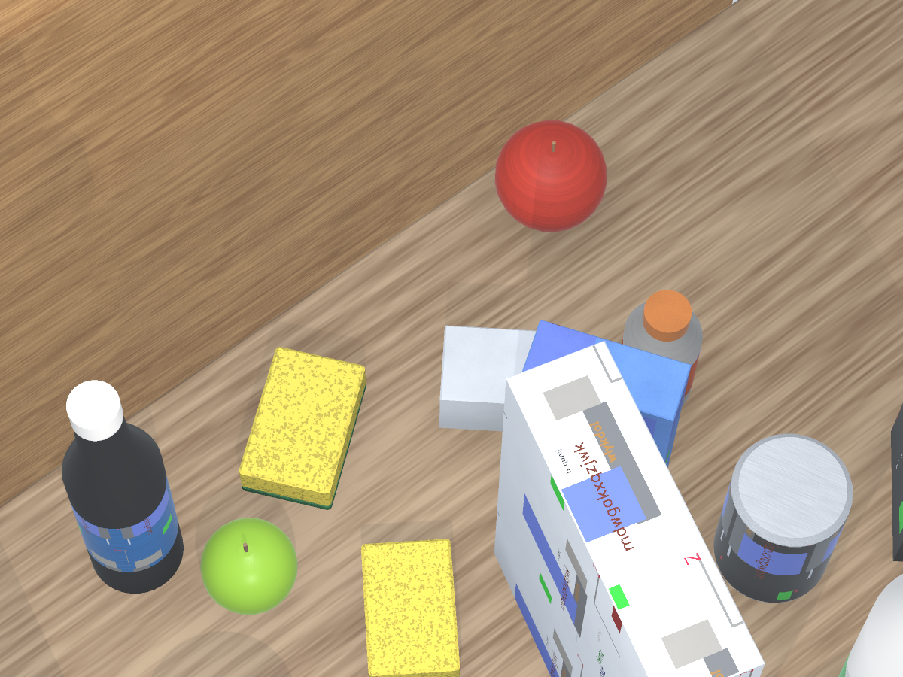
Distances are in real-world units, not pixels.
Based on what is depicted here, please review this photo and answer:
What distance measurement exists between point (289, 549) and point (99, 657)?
0.459 ft

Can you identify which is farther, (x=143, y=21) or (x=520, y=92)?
(x=520, y=92)

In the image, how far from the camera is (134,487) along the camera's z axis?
1.44 m

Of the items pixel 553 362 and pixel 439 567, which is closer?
pixel 553 362

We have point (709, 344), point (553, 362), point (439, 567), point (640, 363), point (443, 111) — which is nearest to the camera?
point (553, 362)

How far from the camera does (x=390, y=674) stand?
60.16 inches

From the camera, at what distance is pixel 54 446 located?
2395mm

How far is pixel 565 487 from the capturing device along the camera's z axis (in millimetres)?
1317

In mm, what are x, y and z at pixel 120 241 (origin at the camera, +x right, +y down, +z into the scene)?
(-290, -86, 2165)

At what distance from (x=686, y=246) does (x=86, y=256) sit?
2.169ft

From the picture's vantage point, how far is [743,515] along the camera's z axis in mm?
1488

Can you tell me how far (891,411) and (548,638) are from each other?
297 mm

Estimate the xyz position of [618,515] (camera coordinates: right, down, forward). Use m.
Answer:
(0.089, 0.094, 1.310)

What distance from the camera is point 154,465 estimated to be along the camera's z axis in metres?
1.46

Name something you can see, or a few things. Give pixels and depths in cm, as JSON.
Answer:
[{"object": "can", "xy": [782, 517], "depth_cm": 148.5}, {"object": "block", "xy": [479, 374], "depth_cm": 159.3}]

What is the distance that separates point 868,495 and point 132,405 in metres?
1.02

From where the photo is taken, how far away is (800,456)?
4.931ft

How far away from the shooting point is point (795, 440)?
150.7cm
